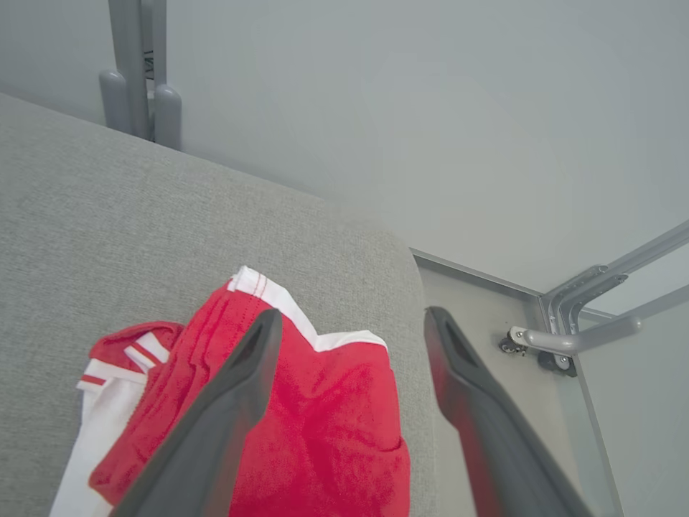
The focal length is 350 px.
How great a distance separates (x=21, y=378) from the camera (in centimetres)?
21.5

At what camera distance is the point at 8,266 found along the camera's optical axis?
26.0cm

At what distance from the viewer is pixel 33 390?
0.21 m

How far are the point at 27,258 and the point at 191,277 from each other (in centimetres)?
12.2

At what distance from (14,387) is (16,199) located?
0.14m

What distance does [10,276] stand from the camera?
0.840 feet

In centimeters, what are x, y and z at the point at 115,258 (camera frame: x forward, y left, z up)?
(28.8, 18.6, 0.0)

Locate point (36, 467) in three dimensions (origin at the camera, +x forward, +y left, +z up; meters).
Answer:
(0.188, 0.177, -0.119)

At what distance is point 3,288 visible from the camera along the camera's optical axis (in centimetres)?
24.9

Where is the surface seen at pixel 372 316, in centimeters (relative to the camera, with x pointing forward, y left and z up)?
(32.1, -2.6, -5.3)

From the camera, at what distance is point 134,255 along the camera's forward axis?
11.42 inches

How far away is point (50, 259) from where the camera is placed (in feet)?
0.90

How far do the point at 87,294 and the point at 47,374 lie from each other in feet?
0.22

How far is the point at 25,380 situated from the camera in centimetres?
21.5

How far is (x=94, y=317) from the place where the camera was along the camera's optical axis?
256mm

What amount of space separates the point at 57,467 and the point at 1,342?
0.314ft
